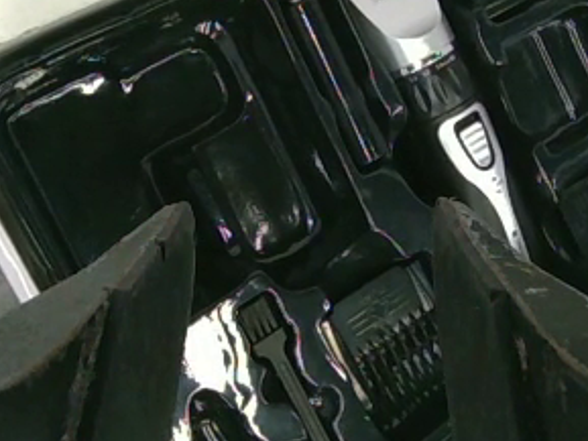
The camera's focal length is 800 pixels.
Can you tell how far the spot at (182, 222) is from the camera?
Depth: 14.0 centimeters.
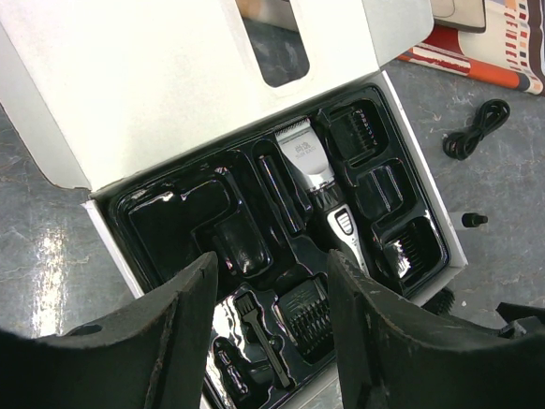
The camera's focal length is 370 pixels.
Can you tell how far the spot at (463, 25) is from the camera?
Depth: 43.9 centimeters.
